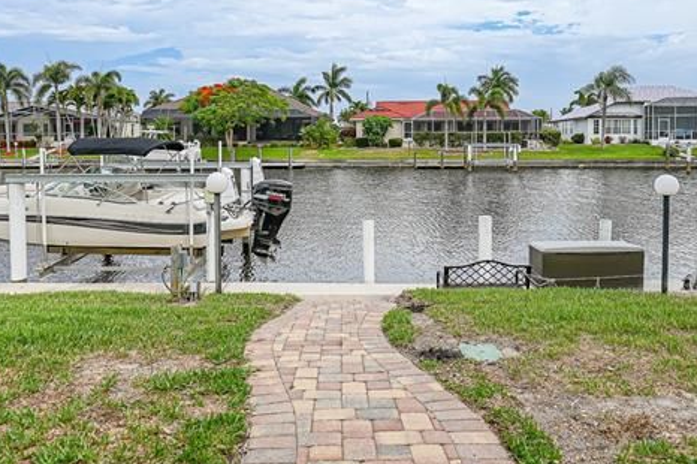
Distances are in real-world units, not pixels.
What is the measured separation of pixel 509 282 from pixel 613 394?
6.79 meters

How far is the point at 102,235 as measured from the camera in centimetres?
1305

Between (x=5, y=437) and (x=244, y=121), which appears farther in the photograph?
(x=244, y=121)

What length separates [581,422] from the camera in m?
3.88

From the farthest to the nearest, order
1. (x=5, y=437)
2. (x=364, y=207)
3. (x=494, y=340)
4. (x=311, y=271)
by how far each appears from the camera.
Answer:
(x=364, y=207)
(x=311, y=271)
(x=494, y=340)
(x=5, y=437)

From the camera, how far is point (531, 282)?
29.0 ft

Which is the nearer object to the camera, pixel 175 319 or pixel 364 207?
pixel 175 319

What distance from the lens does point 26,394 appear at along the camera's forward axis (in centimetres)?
418

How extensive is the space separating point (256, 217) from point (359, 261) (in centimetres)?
249

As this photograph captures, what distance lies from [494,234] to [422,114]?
142 feet

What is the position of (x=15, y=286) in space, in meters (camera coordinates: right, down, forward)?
(-4.81, 0.72, 8.98)

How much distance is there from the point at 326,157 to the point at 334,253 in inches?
1251

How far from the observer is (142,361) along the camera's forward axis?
4895 mm

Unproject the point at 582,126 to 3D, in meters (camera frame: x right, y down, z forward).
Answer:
(25.12, -11.74, 65.47)

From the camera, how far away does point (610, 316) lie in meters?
6.13

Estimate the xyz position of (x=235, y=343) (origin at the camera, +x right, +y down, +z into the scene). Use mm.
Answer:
(-961, 897, 5357)

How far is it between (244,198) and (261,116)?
36.1m

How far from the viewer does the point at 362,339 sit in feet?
18.7

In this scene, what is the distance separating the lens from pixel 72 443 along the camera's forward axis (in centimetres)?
347

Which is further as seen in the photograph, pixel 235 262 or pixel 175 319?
pixel 235 262

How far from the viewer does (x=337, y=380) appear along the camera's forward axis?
15.1ft

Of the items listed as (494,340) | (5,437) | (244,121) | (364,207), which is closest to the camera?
(5,437)

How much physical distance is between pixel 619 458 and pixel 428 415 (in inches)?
42.5
